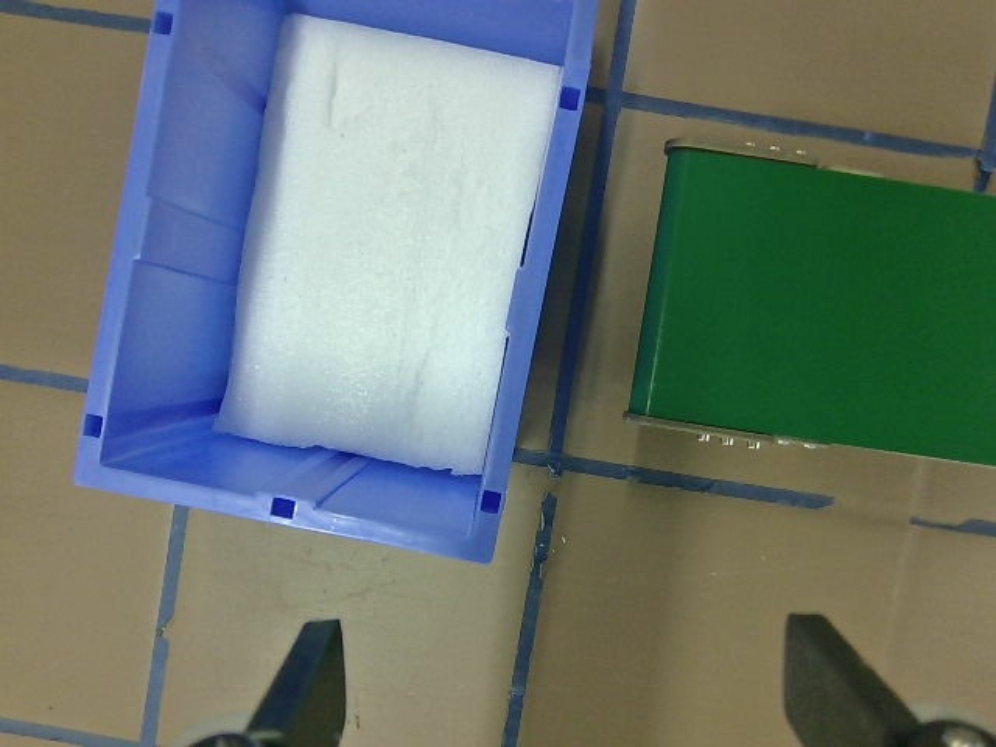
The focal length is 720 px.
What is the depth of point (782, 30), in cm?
46.0
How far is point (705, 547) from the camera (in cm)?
47.3
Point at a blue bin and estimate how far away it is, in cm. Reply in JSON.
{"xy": [150, 444], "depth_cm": 37.4}
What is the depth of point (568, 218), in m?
0.466
